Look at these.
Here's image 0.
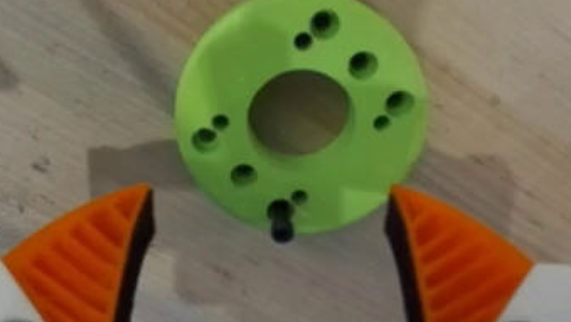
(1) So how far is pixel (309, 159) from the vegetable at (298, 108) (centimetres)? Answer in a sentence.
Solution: Taking depth into account, pixel (309, 159) and the vegetable at (298, 108) are 2.0 centimeters apart.
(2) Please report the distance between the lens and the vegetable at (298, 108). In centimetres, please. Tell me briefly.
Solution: The depth of the vegetable at (298, 108) is 23.4 centimeters.
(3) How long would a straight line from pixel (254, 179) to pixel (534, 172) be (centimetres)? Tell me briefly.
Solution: The straight-line distance between pixel (254, 179) and pixel (534, 172) is 11.4 centimeters.
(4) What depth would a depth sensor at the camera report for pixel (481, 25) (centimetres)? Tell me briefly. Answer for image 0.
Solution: Measured from the camera, pixel (481, 25) is 23.0 centimeters away.
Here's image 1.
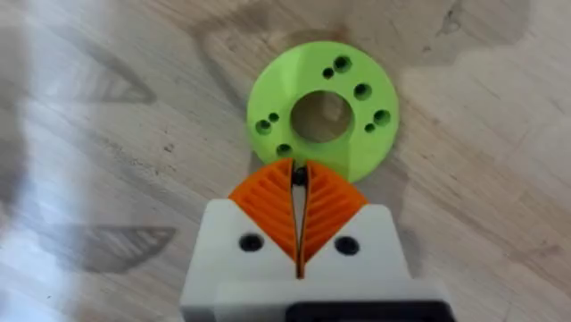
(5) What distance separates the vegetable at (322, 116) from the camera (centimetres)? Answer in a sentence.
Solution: Looking through the camera, the vegetable at (322, 116) is about 21.0 centimeters away.
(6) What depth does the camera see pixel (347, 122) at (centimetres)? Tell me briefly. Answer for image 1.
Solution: Pixel (347, 122) lies at roughly 21.0 centimeters from the camera.
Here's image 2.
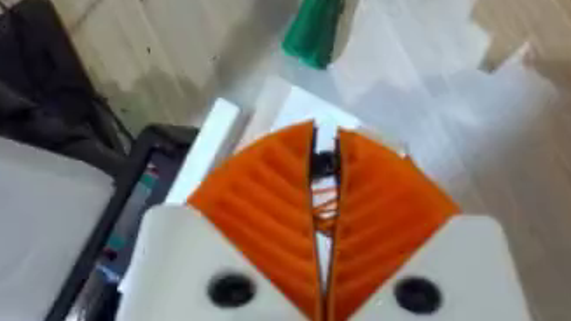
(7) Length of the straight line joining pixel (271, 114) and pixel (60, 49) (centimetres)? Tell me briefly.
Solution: The Euclidean distance from pixel (271, 114) to pixel (60, 49) measures 27.7 centimeters.
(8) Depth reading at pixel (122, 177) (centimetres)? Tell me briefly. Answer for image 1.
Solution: Pixel (122, 177) lies at roughly 23.4 centimeters from the camera.
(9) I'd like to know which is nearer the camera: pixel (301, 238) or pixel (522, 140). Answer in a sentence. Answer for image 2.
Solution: Between pixel (301, 238) and pixel (522, 140), the one that comes first in depth is pixel (301, 238).
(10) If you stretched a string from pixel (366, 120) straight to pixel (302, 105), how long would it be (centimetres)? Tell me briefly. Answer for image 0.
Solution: The distance from pixel (366, 120) to pixel (302, 105) is 2.6 centimeters.
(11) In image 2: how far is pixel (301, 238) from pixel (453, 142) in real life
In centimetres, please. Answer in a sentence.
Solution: A string stretched from pixel (453, 142) to pixel (301, 238) would measure 23.6 centimeters.
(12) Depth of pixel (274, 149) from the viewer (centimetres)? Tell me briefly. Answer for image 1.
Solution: Measured from the camera, pixel (274, 149) is 20.1 centimeters away.
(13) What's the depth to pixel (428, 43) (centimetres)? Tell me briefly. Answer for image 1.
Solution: From the lens, pixel (428, 43) is about 19.6 centimeters away.
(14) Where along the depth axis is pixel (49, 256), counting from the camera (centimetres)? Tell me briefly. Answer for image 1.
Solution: Pixel (49, 256) has a depth from the camera of 26.0 centimeters.
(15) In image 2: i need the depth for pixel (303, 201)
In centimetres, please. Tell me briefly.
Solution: The camera depth at pixel (303, 201) is 16.5 centimeters.
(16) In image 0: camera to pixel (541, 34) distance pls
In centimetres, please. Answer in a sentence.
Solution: The estimated depth of pixel (541, 34) from the camera is 23.2 centimeters.
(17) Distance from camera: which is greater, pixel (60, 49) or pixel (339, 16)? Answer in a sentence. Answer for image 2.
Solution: Of pixel (60, 49) and pixel (339, 16), the more distant from the viewpoint is pixel (60, 49).
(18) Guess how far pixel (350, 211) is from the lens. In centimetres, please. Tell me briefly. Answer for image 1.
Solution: Pixel (350, 211) appears at a camera distance of 16.0 centimeters.
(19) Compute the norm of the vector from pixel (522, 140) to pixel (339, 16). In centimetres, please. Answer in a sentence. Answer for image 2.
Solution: The direct distance between pixel (522, 140) and pixel (339, 16) works out to 12.8 centimeters.
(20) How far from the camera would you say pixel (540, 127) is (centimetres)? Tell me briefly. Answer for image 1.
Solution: The camera is separated from pixel (540, 127) by 21.0 centimeters.
